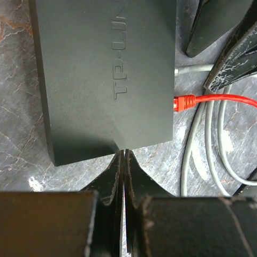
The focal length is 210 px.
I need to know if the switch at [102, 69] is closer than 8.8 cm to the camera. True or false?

False.

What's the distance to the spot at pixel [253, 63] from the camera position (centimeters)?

14.8 cm.

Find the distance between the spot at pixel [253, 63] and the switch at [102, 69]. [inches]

4.2 in.

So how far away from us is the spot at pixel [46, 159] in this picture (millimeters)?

156 mm.

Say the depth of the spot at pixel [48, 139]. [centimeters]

13.8 cm.

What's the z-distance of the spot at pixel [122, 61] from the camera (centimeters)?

14.3 cm.

